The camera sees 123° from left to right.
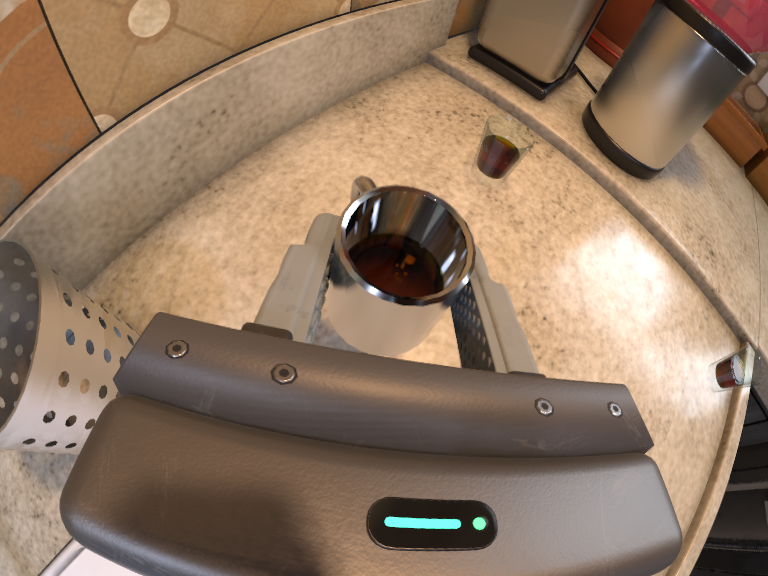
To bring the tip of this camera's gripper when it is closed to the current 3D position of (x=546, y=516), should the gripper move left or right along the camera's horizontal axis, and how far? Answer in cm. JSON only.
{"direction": "right", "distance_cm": 2.1}

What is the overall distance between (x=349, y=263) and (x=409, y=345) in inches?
2.07

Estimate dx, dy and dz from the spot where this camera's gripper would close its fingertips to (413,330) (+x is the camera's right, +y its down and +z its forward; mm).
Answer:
(6, 33, -24)

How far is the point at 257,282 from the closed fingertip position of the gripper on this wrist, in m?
0.141

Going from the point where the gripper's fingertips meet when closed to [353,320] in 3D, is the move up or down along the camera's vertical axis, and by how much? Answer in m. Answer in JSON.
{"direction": "down", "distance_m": 0.029}

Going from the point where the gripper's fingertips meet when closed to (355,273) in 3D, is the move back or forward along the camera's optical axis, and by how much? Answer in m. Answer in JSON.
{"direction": "back", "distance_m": 0.044}

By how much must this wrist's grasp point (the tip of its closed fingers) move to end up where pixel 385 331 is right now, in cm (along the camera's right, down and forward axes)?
(-0.4, 3.3, -2.5)

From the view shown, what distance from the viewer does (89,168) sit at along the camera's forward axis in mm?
170

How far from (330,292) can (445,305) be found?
0.155ft

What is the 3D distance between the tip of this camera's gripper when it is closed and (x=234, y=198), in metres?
0.192

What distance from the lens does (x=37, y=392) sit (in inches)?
3.55

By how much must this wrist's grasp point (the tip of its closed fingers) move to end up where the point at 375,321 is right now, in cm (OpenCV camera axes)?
(-0.8, 2.9, -3.0)

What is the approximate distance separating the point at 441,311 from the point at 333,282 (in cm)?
4.0

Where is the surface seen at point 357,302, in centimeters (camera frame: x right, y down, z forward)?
(-0.9, 0.5, 11.7)

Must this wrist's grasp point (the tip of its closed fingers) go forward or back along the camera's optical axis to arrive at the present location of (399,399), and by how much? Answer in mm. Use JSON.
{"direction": "back", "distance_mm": 92}

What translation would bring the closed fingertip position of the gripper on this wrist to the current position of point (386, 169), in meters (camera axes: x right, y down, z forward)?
(-0.003, -0.090, 0.160)

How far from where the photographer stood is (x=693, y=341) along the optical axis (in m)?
0.289

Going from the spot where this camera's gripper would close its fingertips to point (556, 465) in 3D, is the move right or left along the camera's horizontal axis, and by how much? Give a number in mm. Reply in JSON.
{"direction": "right", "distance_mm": 26}

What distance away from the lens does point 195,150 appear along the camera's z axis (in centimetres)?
24.2

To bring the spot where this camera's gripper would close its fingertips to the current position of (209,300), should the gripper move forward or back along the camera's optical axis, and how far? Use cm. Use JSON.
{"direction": "forward", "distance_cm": 8.9}
